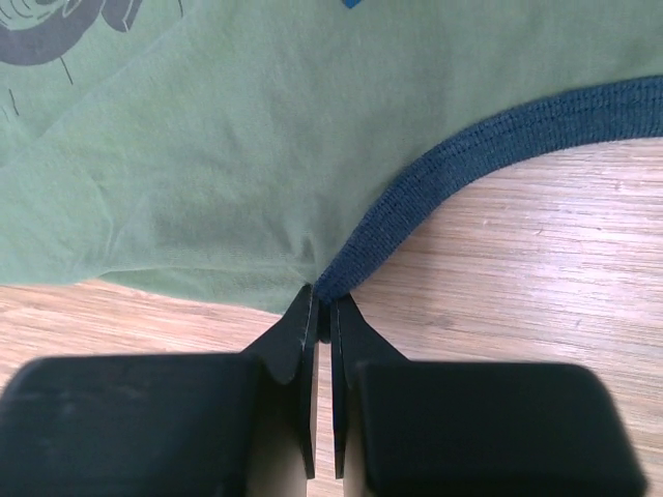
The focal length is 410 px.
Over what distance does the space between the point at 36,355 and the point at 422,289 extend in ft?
0.704

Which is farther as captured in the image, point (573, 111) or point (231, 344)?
point (231, 344)

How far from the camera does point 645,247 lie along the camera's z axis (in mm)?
123

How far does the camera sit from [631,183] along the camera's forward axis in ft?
0.391

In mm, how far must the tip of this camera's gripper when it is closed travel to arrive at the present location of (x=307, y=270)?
12

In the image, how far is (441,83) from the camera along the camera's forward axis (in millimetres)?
122

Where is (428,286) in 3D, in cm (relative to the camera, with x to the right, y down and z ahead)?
(3.4, 1.4, 14.6)

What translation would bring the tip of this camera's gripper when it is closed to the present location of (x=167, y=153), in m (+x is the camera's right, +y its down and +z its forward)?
(-0.060, -0.054, 0.004)

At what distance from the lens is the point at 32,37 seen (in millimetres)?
160

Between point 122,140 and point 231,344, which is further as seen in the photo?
point 231,344

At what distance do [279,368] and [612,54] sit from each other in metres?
0.120

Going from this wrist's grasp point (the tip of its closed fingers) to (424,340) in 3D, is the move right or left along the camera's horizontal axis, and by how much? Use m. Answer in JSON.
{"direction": "right", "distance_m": 0.037}

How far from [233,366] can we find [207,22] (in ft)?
0.433

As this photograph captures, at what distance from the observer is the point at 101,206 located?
0.558 ft

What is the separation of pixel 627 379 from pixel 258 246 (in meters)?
0.136

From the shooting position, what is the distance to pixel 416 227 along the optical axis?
0.139m

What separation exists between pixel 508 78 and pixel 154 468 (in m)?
0.129

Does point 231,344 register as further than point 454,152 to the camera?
Yes

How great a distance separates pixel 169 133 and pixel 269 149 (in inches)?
1.60

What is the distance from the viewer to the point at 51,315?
0.687ft

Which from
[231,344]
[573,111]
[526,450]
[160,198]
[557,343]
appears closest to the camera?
[526,450]

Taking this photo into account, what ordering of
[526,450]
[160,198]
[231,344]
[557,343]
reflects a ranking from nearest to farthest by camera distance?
[526,450] → [557,343] → [160,198] → [231,344]

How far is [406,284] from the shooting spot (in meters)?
0.148

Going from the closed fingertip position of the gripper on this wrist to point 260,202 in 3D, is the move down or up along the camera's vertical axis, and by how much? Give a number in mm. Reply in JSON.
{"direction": "up", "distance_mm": 35}

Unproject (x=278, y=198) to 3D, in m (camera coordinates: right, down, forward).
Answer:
(-0.020, -0.018, 0.146)

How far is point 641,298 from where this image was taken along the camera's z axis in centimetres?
12.7

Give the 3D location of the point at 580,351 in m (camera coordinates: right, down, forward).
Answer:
(0.085, 0.035, 0.137)
